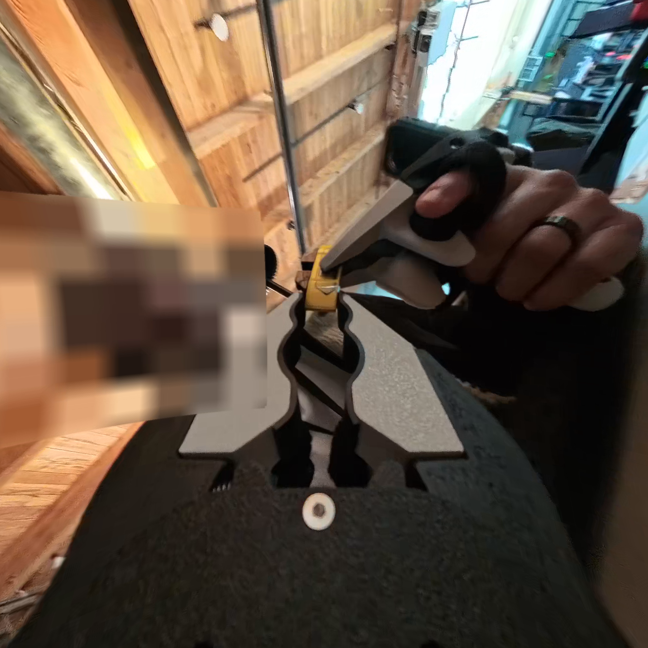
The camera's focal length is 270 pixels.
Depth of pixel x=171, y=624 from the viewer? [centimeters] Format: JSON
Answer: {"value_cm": 3.8}
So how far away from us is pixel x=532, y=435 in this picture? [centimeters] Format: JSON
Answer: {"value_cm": 19.5}
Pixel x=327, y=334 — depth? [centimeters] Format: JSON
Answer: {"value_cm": 33.8}
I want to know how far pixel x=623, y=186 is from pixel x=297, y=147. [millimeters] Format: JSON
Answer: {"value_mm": 4009}
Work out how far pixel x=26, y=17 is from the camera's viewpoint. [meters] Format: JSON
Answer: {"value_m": 1.199}
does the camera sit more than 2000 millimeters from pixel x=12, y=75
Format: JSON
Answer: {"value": false}
